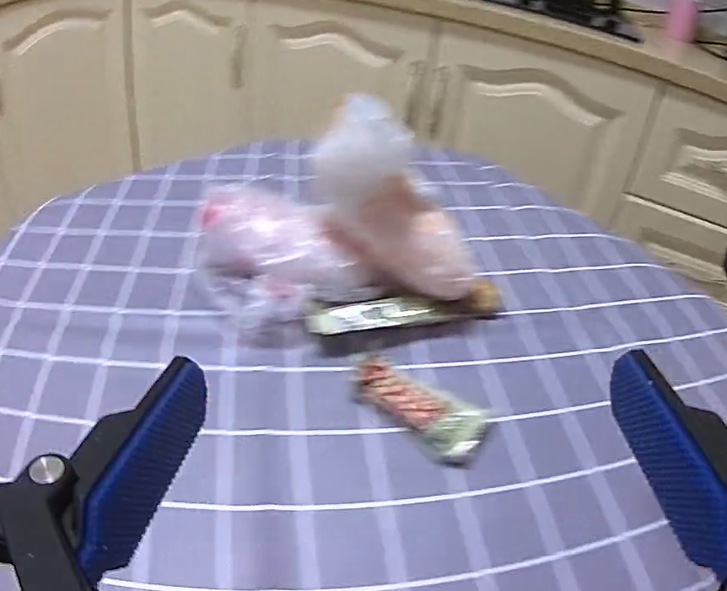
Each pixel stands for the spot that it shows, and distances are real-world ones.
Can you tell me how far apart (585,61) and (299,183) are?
61.6cm

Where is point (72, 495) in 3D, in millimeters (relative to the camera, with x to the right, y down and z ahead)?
(-47, 34, 70)

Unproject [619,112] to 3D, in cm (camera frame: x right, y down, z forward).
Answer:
(43.6, -30.2, 76.7)

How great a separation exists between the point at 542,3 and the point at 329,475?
108.7 cm

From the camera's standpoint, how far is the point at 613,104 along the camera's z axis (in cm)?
76.5

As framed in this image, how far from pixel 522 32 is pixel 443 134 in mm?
251

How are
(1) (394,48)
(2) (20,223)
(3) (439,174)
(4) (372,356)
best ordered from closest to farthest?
(4) (372,356), (2) (20,223), (3) (439,174), (1) (394,48)

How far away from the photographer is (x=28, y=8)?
0.82 m

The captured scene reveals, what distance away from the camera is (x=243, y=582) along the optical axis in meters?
0.18

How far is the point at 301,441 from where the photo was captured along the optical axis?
0.23 metres

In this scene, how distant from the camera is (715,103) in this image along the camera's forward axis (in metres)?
0.68

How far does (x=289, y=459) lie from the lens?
22.4cm

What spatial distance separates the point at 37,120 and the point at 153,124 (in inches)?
13.25

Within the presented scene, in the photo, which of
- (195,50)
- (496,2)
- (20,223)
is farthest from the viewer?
(195,50)

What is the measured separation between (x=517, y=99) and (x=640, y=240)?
1.186 feet

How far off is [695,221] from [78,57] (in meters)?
1.38

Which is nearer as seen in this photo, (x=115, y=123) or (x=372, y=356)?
(x=372, y=356)

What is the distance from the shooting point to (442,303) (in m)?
0.29

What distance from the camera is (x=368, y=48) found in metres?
0.90

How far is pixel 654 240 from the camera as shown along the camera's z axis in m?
0.87

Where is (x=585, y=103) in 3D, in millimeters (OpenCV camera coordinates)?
(380, -322, 786)

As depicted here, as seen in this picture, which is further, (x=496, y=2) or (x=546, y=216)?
(x=496, y=2)

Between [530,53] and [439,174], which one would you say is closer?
[439,174]
